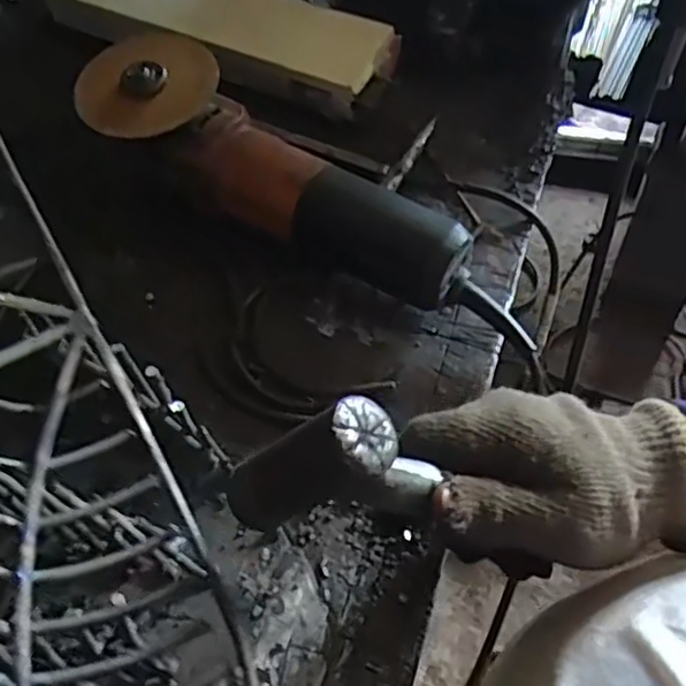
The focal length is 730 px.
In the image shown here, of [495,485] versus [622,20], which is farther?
[622,20]

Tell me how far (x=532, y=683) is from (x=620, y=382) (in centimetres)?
129.5

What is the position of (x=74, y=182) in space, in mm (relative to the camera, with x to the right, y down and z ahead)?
(-208, -124, 565)

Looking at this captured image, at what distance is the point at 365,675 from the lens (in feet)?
1.180

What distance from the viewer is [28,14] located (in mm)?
656

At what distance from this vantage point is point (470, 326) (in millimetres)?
476

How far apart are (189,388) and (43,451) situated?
16.7 centimetres

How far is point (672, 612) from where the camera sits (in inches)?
10.66

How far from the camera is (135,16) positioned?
0.603 metres

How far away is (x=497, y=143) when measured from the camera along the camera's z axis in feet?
1.862

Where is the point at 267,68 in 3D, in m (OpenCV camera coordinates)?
(-0.059, -0.216, 0.575)

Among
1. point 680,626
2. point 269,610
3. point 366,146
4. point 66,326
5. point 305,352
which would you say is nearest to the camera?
point 680,626

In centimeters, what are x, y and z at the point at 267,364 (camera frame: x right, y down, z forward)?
(-4.8, 1.4, 46.3)

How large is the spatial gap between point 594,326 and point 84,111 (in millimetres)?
1248

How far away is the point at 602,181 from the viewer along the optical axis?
1710 millimetres

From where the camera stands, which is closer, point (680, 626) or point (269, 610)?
point (680, 626)

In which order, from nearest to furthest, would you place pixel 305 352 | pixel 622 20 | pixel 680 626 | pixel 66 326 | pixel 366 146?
pixel 680 626
pixel 66 326
pixel 305 352
pixel 366 146
pixel 622 20

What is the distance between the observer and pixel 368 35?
572 mm

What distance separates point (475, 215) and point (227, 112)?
7.44 inches

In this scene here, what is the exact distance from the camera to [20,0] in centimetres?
67.2

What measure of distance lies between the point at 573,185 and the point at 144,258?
1428mm

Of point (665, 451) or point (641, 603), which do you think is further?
point (665, 451)

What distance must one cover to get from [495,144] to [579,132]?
1.302 metres
